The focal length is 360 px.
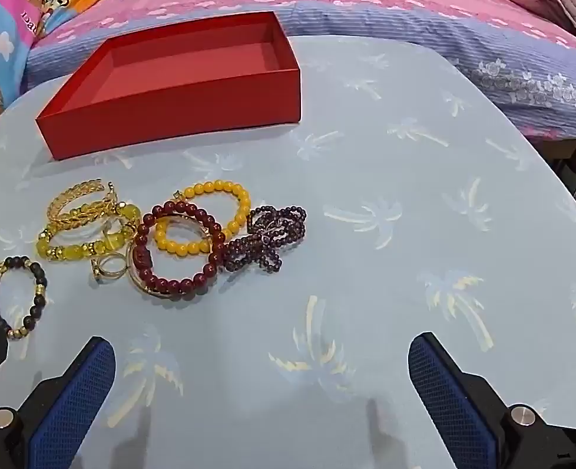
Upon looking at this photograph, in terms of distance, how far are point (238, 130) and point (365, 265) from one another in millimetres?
170

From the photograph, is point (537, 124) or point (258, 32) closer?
point (258, 32)

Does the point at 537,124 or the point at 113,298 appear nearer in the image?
the point at 113,298

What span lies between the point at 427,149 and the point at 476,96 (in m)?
0.153

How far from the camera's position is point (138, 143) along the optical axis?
301mm

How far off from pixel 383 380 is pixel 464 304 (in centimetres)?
6.6

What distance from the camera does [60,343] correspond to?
0.571ft

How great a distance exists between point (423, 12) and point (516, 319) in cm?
54.8

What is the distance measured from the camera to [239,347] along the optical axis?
6.92 inches

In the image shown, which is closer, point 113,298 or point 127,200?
point 113,298

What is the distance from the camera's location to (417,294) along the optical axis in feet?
0.633

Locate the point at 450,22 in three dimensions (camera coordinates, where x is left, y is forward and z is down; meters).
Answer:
(-0.277, 0.493, -0.351)

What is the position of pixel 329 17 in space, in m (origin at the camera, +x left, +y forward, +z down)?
(-0.070, 0.496, -0.335)

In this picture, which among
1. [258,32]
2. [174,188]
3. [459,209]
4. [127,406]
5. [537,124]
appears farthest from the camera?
[537,124]

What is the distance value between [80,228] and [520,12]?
109.8cm

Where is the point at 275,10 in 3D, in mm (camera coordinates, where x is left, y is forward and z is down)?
(13, 496, -350)

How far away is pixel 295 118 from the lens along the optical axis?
30.5 cm

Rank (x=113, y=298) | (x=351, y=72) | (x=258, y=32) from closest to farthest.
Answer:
(x=113, y=298) → (x=351, y=72) → (x=258, y=32)

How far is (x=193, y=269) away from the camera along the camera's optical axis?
20.9 cm

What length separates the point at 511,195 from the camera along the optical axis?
245 mm

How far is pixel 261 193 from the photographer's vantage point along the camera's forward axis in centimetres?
25.0

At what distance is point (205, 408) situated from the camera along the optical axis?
0.154 m

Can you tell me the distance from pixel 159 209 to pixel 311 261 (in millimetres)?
100
